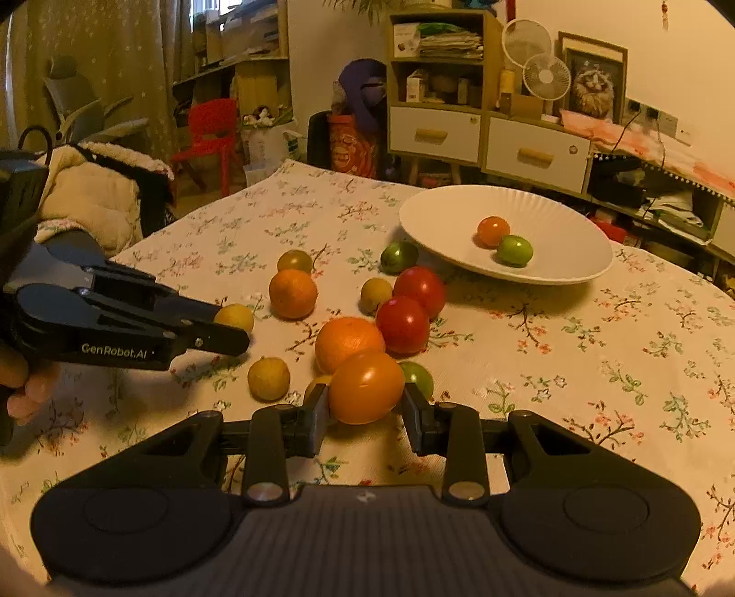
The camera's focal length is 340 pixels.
If the green fruit at (514, 249) were picked up and set down at the yellow-green fruit at (269, 378), it would have traveled across the image to the left.
The move from the yellow-green fruit at (269, 378) to the wide white ribbed plate at (573, 251) in camera left/right, up/down and forward/back is 26 centimetres to the right, 10 centimetres up and 10 centimetres forward.
the green fruit at (514, 249) is the destination; in depth from the camera, the yellow-green fruit at (269, 378) goes farther
In this shot, the vertical image direction of the yellow-green fruit at (269, 378) with respect to the green fruit at (514, 249) is down.
From the camera's view, relative to the small orange-red tomato at (366, 386), the wide white ribbed plate at (573, 251) is on the right.
The way the wide white ribbed plate at (573, 251) must go, vertically in the frame, to land at the small orange-red tomato at (366, 386) is down.
